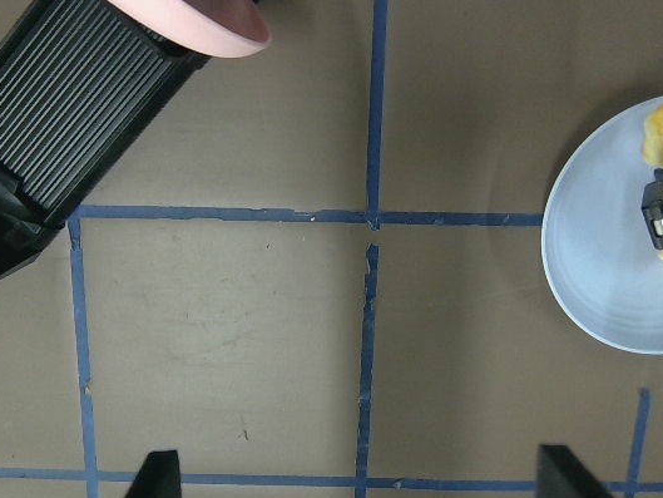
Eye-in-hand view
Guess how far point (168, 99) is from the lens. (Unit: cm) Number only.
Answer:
43.3
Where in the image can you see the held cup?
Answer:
not in the image
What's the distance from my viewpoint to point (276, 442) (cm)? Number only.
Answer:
50.8
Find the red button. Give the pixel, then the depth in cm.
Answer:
red button not visible
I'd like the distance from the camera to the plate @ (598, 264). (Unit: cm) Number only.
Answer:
47.3
